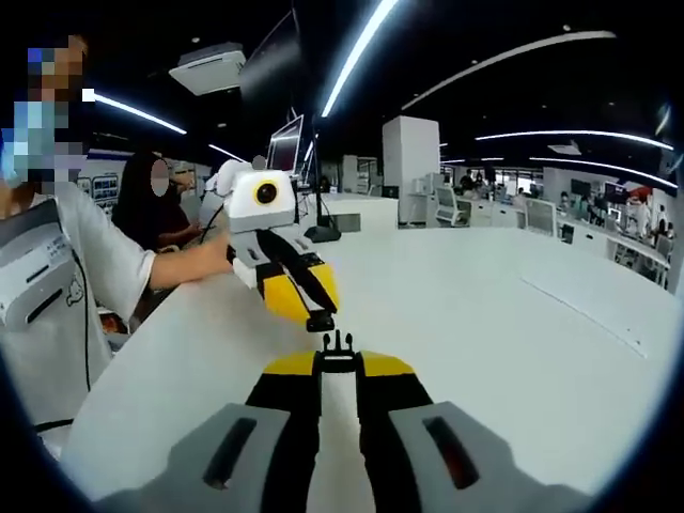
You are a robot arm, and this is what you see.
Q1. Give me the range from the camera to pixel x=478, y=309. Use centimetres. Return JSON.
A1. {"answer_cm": 25.3}

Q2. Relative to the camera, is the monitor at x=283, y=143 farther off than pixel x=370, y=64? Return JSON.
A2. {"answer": false}

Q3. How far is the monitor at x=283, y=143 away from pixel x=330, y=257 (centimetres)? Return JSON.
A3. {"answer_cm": 67.8}

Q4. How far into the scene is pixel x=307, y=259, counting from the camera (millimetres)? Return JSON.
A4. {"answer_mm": 221}

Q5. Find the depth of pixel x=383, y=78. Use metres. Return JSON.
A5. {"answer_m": 2.859}

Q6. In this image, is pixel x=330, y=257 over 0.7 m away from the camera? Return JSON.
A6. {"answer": false}

